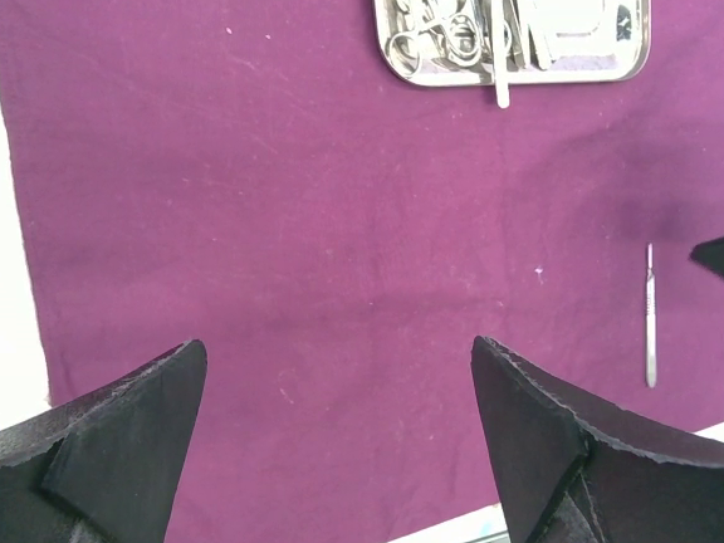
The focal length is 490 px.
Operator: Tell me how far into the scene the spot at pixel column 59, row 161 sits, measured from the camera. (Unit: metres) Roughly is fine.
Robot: 0.26 metres
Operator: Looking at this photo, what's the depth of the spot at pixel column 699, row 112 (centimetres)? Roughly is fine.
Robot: 44 centimetres
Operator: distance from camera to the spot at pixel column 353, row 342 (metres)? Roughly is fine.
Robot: 0.34 metres
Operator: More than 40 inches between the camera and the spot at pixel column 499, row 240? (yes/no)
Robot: No
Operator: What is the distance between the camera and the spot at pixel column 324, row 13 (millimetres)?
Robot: 303 millimetres
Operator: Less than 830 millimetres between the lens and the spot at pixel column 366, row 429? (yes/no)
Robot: Yes
